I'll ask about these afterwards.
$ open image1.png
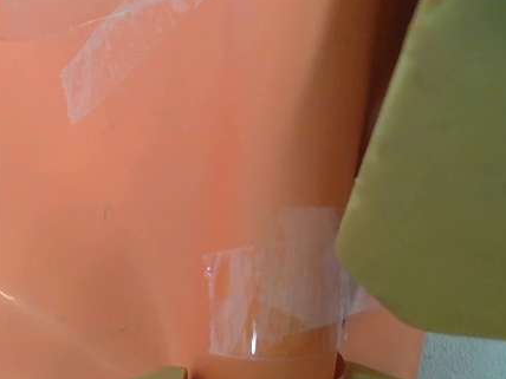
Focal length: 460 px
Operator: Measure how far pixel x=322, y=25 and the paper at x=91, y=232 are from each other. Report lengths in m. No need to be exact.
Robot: 0.07
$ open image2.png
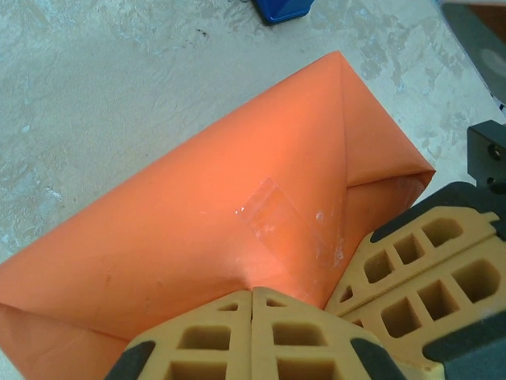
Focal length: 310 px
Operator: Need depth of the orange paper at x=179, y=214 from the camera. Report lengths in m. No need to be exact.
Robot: 0.09
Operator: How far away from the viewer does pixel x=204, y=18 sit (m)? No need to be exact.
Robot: 0.28
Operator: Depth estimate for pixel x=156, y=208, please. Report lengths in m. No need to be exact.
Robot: 0.08
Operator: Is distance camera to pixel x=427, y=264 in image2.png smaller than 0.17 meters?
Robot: Yes
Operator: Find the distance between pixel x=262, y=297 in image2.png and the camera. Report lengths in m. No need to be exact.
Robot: 0.08
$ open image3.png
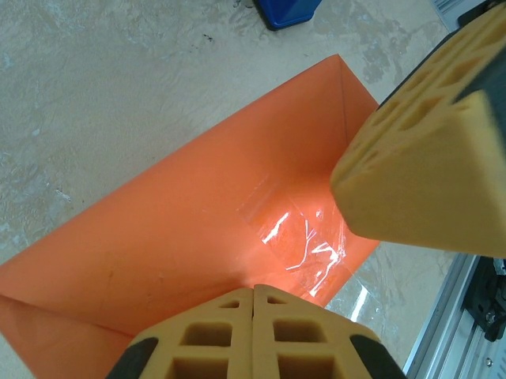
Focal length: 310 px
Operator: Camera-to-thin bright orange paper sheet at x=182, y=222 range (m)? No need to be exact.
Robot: 0.09
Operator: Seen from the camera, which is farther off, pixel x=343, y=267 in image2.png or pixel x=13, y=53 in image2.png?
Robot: pixel x=13, y=53 in image2.png
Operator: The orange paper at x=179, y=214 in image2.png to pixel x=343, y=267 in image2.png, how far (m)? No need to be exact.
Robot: 0.07
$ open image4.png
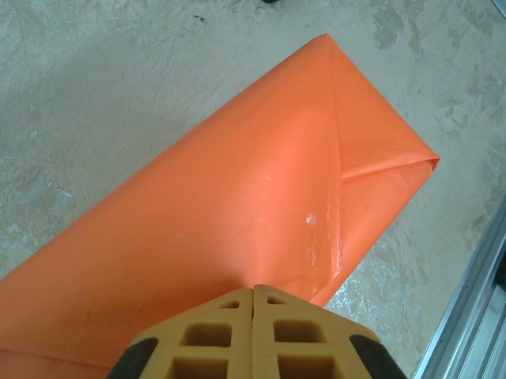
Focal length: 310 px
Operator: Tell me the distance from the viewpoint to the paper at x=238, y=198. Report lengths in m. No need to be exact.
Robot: 0.09
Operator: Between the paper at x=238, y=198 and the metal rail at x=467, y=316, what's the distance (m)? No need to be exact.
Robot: 0.36
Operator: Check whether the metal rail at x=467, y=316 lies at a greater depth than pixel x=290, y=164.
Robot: Yes
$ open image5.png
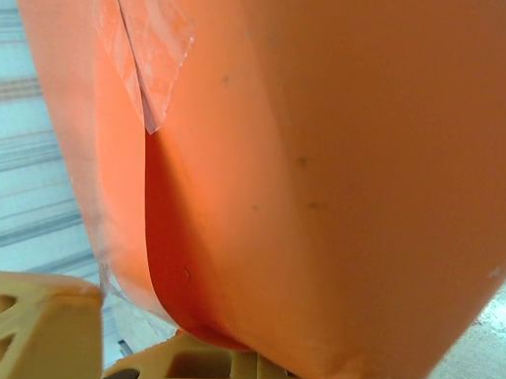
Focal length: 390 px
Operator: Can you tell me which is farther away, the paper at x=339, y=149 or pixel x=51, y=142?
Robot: pixel x=51, y=142
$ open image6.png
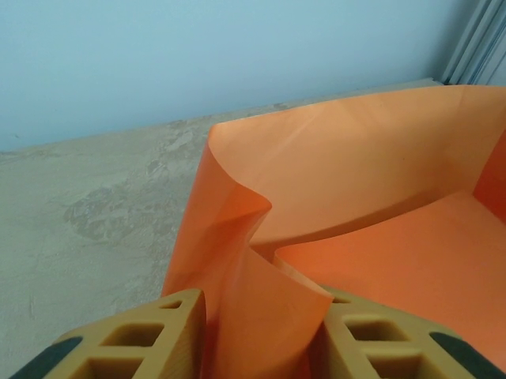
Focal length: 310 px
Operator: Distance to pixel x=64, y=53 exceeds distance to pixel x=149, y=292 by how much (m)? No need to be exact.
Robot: 0.13
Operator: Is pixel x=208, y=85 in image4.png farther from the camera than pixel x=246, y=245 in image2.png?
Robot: Yes
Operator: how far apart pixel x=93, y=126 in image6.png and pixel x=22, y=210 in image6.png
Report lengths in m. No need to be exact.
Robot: 0.19
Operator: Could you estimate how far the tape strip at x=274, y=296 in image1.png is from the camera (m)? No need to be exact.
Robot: 0.07
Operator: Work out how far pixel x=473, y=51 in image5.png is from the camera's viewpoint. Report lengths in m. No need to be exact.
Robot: 0.07
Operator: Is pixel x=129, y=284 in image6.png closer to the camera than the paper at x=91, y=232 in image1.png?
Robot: No
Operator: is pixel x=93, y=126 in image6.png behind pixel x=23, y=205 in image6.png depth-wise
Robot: Yes
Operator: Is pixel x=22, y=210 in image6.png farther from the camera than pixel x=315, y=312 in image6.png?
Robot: Yes
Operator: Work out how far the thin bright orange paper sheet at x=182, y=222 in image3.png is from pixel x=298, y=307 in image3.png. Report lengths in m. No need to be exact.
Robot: 0.04
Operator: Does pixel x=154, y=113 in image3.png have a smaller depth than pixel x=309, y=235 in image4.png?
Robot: No
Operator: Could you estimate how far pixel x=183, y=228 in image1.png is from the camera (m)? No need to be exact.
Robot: 0.10
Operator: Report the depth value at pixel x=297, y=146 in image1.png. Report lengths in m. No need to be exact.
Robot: 0.07
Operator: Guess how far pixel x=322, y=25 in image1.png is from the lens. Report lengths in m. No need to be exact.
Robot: 0.07
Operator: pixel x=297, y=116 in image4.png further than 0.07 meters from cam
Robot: Yes
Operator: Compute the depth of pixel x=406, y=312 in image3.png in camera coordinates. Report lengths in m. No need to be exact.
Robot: 0.33
